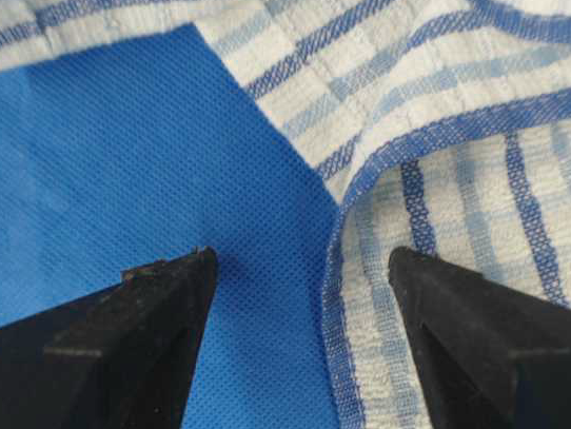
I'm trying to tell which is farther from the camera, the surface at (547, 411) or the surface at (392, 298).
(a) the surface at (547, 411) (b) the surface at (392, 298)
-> (b)
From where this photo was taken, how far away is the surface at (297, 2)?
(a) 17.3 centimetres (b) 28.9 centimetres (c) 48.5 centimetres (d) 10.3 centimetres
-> (a)
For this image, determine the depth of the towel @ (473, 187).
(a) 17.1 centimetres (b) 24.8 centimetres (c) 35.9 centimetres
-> (a)
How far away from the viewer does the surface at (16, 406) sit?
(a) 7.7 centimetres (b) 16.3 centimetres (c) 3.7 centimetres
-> (a)
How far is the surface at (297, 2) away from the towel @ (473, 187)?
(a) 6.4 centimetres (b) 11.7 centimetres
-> (a)
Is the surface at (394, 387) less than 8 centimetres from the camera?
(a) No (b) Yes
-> (a)
